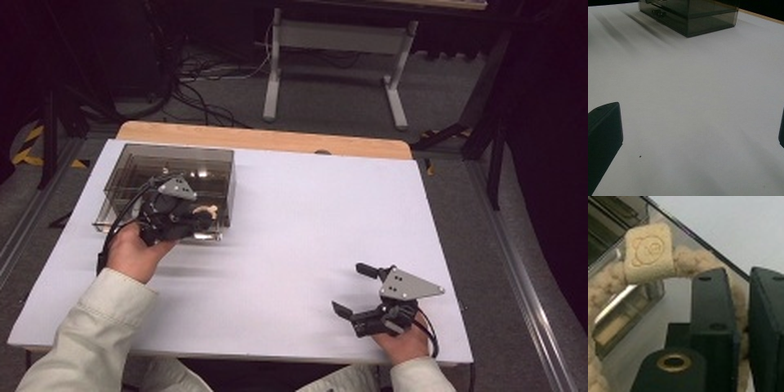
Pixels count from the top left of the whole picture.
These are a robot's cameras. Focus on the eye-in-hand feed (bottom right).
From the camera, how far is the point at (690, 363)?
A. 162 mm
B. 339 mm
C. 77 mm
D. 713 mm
C

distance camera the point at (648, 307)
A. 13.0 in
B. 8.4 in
B

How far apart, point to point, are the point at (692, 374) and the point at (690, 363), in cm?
0.4 cm

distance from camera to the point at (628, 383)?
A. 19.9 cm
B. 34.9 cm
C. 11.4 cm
A

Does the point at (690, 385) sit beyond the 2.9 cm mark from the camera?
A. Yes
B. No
A

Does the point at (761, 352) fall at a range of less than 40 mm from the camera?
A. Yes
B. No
B

